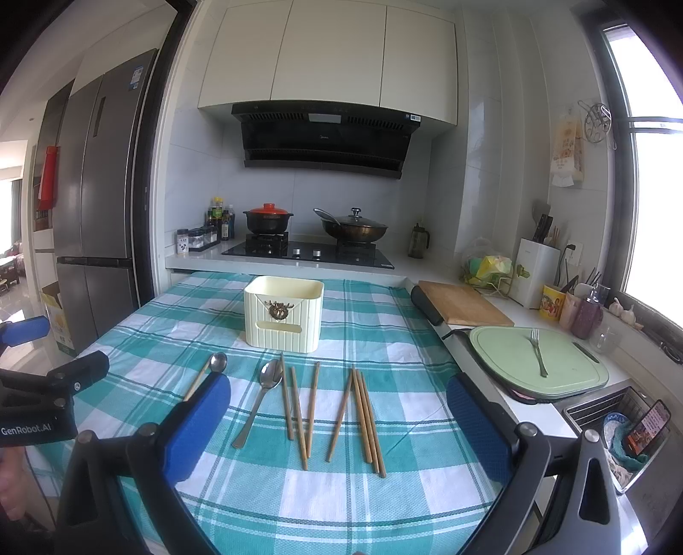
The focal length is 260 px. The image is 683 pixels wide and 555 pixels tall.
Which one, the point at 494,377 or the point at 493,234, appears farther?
the point at 493,234

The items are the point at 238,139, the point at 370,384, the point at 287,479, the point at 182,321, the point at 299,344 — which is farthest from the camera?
the point at 238,139

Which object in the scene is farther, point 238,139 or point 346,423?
point 238,139

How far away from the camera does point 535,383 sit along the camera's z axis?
35.7cm

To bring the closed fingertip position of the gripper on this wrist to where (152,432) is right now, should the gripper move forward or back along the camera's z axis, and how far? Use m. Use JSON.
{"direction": "back", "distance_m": 0.066}

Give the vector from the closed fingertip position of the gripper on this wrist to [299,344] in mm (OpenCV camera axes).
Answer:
(-80, 66, 413)

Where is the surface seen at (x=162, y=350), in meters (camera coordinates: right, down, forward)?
(-0.381, 0.119, 0.472)

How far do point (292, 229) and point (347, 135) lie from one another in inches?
25.07

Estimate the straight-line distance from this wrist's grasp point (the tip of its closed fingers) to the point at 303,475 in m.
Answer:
0.245

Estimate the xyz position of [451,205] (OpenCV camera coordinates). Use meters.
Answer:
(0.533, -0.417, 1.090)

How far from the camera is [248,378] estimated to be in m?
0.446

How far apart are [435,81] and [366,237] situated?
2.912ft

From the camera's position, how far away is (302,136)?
117.1 centimetres

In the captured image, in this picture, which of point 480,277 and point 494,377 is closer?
point 494,377

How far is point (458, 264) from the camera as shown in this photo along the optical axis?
3.518 feet

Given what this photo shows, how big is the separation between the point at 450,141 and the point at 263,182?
1.064 meters

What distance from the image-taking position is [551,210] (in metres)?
0.785

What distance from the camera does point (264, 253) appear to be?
1146 millimetres

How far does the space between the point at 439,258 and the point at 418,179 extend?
537mm

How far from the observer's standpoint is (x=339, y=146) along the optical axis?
1.212 metres

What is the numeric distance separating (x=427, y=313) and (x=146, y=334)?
762 mm

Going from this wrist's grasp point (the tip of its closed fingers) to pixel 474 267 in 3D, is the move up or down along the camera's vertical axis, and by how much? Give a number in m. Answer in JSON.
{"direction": "up", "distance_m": 0.148}

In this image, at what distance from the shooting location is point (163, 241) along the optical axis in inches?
36.74

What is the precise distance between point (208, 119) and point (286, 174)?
22.76 inches

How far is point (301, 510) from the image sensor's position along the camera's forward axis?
223 mm

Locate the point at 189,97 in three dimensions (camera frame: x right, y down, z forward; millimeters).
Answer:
(-678, -910, 797)

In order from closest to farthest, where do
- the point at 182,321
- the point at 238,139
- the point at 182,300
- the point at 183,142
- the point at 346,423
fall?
the point at 346,423, the point at 182,321, the point at 182,300, the point at 183,142, the point at 238,139
